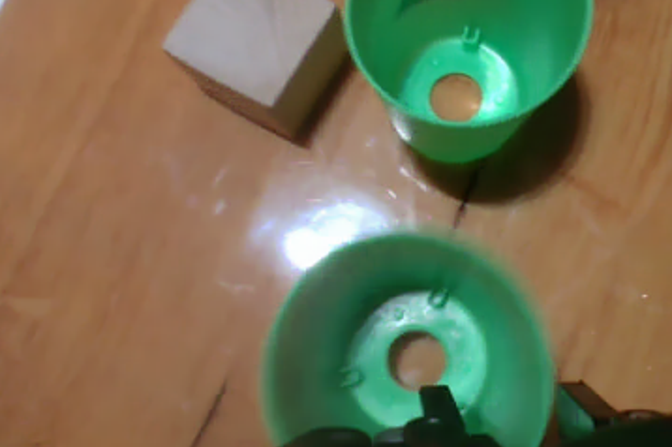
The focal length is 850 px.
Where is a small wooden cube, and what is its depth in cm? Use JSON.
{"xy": [258, 44], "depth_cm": 31.0}
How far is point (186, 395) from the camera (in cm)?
34.4
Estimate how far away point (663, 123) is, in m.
0.344
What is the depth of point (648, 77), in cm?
34.7
